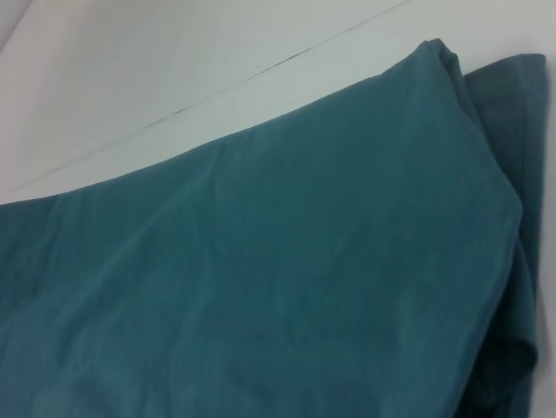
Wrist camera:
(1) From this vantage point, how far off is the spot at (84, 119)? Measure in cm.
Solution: 66.2
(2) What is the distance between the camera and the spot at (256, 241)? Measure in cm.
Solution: 31.9
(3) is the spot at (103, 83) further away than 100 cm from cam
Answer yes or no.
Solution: No.
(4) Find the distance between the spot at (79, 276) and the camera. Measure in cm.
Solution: 40.8
